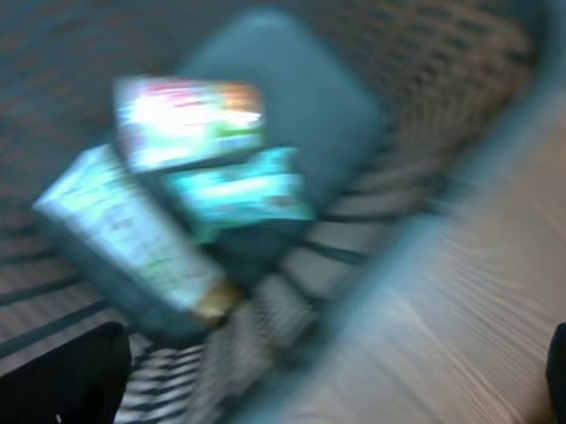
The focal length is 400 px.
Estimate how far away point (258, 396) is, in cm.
19.6
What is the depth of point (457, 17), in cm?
29.7
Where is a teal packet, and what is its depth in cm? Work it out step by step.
Pixel: (240, 196)
Edges: (183, 210), (302, 181)
Apparent span = sqrt((302 - 183)**2 + (210 - 181)**2) = 122 px
Physical span ~ 13.0 cm
Depth = focal length * physical span / apparent span = 400 * 13.0 / 122 = 42.6 cm
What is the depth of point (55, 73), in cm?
29.4
